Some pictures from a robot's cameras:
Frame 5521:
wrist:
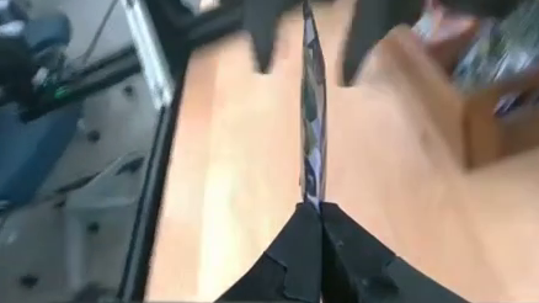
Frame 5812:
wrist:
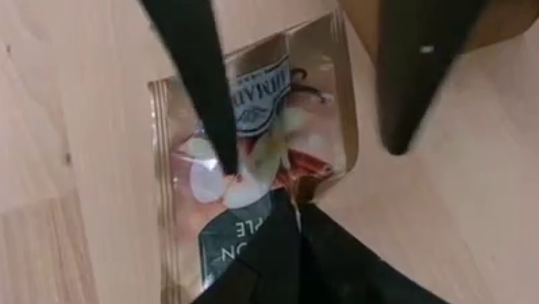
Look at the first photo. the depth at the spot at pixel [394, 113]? Approximately 321 mm
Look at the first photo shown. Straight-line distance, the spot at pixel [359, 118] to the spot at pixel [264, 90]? Approximately 126 mm
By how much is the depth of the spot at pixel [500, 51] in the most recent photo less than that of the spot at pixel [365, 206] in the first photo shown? 60 mm
